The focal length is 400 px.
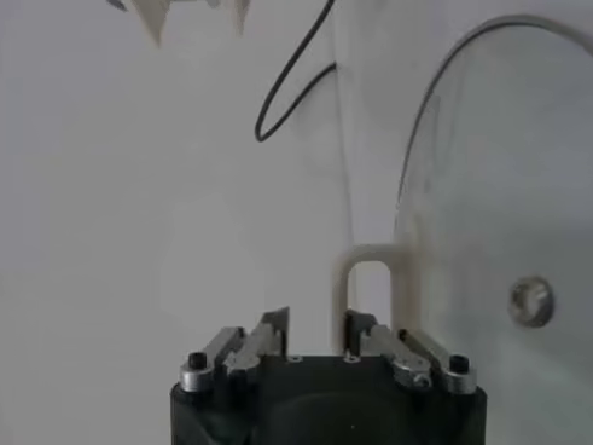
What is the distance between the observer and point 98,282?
20.65 inches

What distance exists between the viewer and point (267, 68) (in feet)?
1.834

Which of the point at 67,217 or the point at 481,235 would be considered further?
the point at 67,217

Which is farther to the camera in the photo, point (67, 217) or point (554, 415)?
point (67, 217)

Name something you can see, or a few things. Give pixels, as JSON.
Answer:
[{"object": "glass lid", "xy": [547, 218]}]

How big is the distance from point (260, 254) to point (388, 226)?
209 millimetres

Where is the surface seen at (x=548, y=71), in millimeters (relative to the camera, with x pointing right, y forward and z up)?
(103, 162, 62)

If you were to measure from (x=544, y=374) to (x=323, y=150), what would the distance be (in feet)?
1.374

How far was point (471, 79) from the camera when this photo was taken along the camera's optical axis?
21.6cm

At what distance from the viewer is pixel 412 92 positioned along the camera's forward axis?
0.304m

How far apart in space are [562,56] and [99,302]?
0.545 metres

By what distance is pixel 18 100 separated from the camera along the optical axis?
549 millimetres

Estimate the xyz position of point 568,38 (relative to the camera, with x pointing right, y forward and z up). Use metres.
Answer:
(0.105, 0.152, 0.071)

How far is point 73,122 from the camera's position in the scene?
54.6 centimetres

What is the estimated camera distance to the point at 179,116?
54.7 cm

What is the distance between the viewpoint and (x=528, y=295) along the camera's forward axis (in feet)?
0.608

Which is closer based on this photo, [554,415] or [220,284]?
[554,415]

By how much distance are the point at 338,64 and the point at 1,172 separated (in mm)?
489
